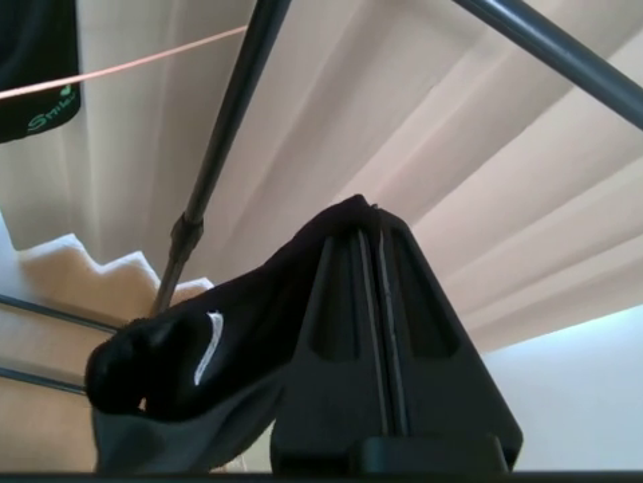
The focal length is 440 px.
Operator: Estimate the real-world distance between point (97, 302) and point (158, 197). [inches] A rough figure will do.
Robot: That's roughly 16 in.
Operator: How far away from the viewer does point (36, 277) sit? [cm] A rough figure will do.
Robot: 111 cm from the camera.
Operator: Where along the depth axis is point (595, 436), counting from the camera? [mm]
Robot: The depth is 886 mm.
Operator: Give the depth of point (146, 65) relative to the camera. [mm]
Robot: The depth is 621 mm.
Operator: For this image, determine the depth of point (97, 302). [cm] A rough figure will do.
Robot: Depth: 115 cm.
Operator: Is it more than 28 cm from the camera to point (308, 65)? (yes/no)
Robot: Yes.
